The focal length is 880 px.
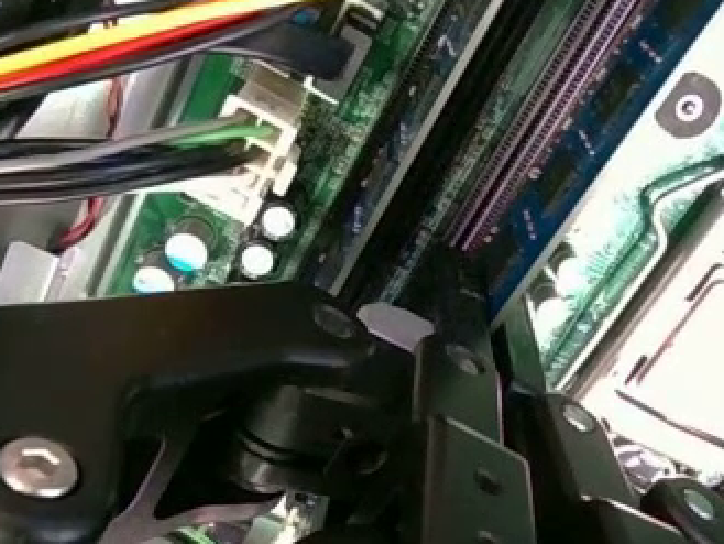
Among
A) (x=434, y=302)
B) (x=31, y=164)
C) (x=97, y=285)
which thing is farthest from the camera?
(x=97, y=285)

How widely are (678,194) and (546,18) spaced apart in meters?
0.04

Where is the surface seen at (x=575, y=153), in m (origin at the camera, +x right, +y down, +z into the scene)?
(0.037, -0.021, 0.154)

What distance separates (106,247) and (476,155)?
7.8 centimetres

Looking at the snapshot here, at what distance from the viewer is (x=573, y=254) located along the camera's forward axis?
0.17 meters

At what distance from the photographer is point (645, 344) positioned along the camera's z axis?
0.17 metres

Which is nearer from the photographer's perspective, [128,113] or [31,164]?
[31,164]

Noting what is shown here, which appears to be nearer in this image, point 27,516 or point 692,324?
point 27,516

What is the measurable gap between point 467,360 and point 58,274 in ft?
0.32

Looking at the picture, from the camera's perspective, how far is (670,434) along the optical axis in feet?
0.60

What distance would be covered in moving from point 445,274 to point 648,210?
43 mm

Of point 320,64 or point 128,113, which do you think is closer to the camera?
point 320,64

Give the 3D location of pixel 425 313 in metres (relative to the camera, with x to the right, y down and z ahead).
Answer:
(0.011, 0.007, 0.147)

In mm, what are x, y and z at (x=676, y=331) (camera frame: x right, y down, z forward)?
(63, 12, 171)

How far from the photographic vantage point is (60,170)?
117 millimetres

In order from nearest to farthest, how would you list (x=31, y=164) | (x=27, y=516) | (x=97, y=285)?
(x=27, y=516) < (x=31, y=164) < (x=97, y=285)

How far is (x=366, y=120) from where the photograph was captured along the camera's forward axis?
161 millimetres

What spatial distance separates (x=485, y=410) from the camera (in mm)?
115

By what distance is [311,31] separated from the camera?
12.2 centimetres

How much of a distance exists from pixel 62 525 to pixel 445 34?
0.331 ft

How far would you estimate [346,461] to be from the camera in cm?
11.0

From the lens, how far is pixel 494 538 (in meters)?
0.09

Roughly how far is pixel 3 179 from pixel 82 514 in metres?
0.06
